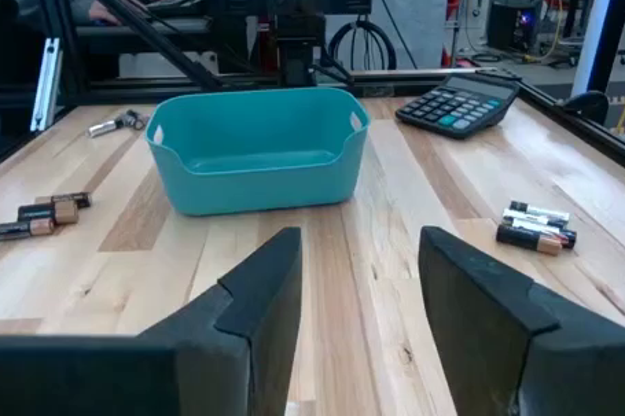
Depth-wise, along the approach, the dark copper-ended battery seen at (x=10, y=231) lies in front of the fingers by 0.247 m.
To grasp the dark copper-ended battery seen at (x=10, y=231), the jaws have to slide left.
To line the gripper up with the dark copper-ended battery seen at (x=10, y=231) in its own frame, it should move 0.276 m left and 0.126 m down.
